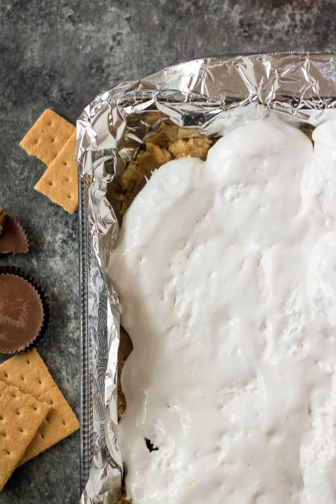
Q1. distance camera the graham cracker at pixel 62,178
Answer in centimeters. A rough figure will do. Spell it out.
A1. Forty centimetres

